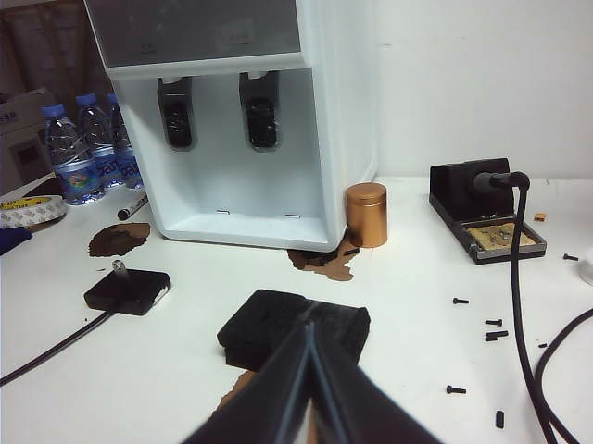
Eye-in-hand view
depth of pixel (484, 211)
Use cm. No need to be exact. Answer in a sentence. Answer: I'd estimate 49 centimetres.
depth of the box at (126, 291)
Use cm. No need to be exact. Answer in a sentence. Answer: I'd estimate 43 centimetres.
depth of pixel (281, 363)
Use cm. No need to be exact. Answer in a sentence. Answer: I'd estimate 8 centimetres.
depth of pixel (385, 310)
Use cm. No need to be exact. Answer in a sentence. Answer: I'd estimate 39 centimetres.
